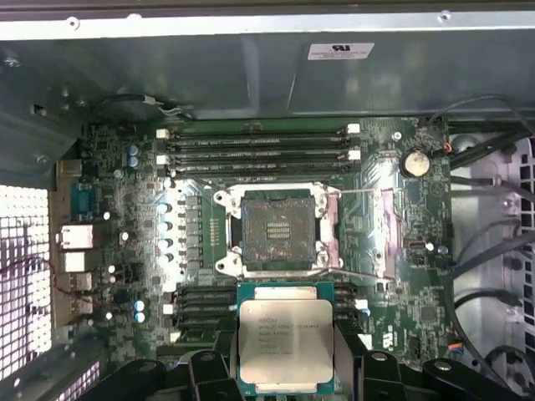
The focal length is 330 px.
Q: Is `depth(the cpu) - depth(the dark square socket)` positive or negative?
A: negative
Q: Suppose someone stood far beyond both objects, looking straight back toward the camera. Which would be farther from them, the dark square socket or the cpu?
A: the cpu
